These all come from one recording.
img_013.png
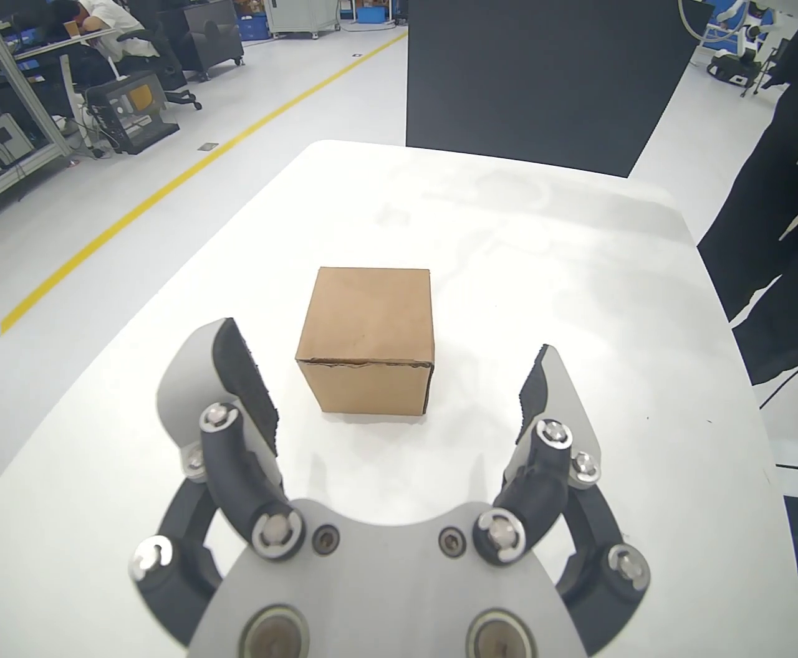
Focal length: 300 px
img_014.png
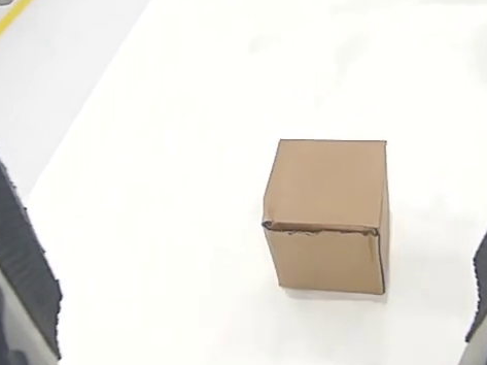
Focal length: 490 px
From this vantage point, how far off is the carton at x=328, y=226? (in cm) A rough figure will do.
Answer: 32
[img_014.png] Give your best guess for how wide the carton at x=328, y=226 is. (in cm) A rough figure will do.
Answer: 8
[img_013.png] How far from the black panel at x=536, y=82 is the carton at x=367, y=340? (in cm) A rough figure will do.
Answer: 101
